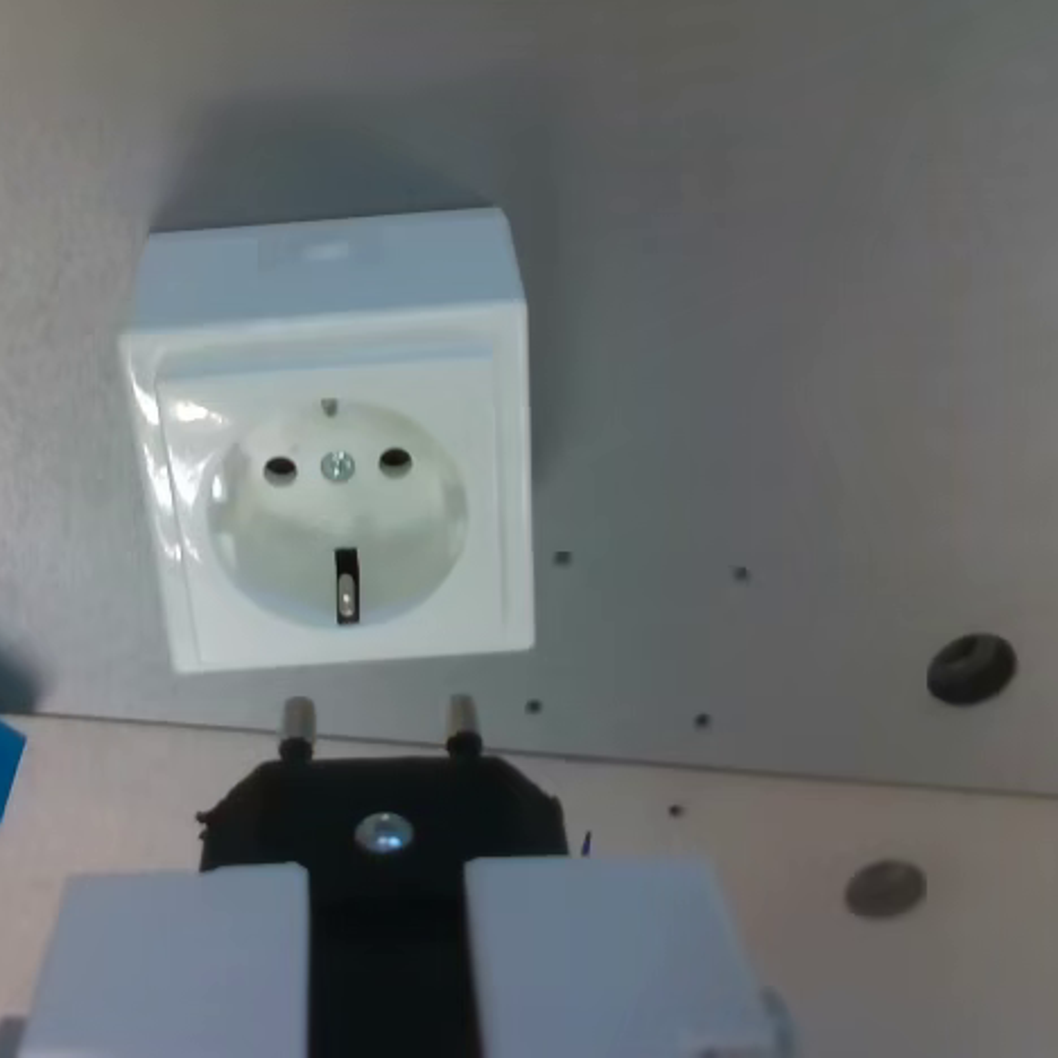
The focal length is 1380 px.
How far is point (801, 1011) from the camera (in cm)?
33.5
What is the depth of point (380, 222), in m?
0.238
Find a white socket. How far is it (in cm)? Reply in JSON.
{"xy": [331, 369], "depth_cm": 20.2}
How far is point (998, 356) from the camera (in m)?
0.255
